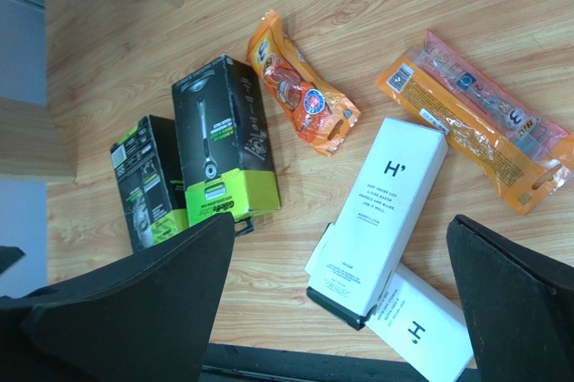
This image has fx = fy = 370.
The sideways direction that takes the gripper away from the small orange plastic packet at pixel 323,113 is right.
Decreasing the gripper's distance from the slim white box at pixel 416,321 requires a lateral move to the right.
The way the slim white box at pixel 416,321 must go, vertically in the frame, to land at the small orange plastic packet is up.
